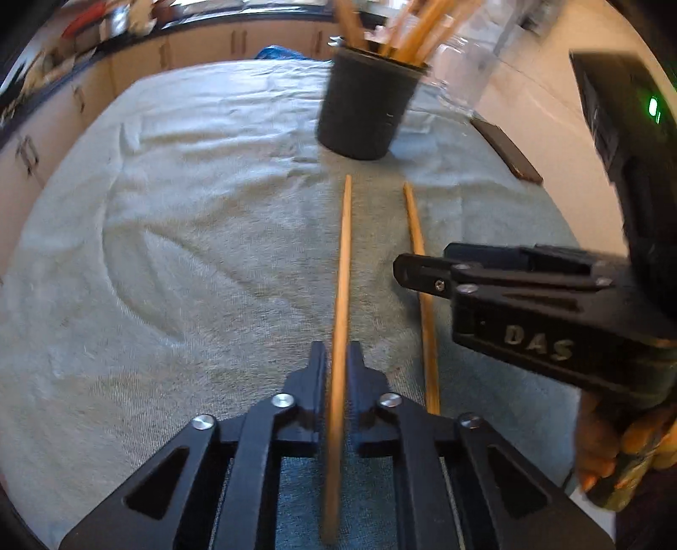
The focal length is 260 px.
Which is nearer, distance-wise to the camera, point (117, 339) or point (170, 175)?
point (117, 339)

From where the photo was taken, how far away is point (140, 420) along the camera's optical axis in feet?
0.293

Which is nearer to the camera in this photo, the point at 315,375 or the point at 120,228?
the point at 315,375

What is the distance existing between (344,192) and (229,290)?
10.9cm

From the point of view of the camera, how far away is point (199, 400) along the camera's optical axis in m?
0.104

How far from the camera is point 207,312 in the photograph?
126mm

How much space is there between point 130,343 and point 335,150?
21.3 centimetres

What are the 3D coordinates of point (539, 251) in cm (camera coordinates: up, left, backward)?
(1.8, -11.5, -11.4)

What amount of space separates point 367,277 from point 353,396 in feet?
0.277

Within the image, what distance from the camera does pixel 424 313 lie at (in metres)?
0.147

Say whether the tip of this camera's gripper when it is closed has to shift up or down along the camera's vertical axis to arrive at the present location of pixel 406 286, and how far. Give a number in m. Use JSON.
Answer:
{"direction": "up", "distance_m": 0.033}

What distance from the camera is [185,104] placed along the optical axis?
228mm

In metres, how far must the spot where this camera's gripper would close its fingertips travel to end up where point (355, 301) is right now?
0.031

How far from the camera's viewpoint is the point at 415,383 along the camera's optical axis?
0.130 m

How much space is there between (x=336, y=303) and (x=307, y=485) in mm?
97

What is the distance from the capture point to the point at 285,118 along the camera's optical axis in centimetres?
23.2

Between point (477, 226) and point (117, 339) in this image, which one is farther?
point (477, 226)

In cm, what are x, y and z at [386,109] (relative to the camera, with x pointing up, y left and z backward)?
(13.6, -3.9, -17.0)

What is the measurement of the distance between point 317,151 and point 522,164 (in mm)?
338

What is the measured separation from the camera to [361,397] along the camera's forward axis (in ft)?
0.271

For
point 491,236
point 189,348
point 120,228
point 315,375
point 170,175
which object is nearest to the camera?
point 315,375

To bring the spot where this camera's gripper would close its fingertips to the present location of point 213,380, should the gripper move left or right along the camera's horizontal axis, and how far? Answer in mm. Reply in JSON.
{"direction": "left", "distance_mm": 60}

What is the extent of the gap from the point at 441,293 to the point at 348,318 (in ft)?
0.168

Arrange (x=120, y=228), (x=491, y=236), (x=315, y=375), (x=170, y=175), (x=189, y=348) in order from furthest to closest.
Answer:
(x=491, y=236)
(x=170, y=175)
(x=120, y=228)
(x=189, y=348)
(x=315, y=375)

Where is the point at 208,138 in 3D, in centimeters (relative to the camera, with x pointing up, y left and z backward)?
(13.4, 12.0, -19.5)

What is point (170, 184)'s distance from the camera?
0.161m

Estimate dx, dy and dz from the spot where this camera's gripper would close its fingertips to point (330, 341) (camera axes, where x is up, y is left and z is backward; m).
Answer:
(0.004, 0.003, -0.003)
